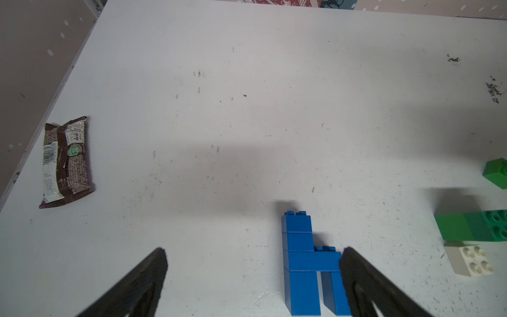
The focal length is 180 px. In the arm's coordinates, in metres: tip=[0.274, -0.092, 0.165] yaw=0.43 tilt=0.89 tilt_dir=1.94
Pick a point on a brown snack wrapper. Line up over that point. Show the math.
Brown snack wrapper: pixel (67, 162)
Going straight down, the gripper lands at: (244, 245)
Error right in the picture ≈ -0.252 m
Error up in the picture ≈ 0.101 m
Picture right, in the arm's axes = (cos(yaw), sin(yaw)) = (cos(0.43), sin(0.43)) = (0.909, 0.417)
Picture up, in the arm's axes = (-sin(yaw), cos(yaw)) = (-0.417, 0.909)
Move = error right × picture right + error up × picture up = -0.252 × (0.909, 0.417) + 0.101 × (-0.417, 0.909) = (-0.271, -0.013) m
Target = tip + move = (0.274, -0.092) + (-0.271, -0.013) = (0.003, -0.105) m
Distance to move = √((-0.271)² + (-0.013)²) = 0.271 m
Lined up before moving (within 0.02 m)? 0.271 ≥ 0.02, so no
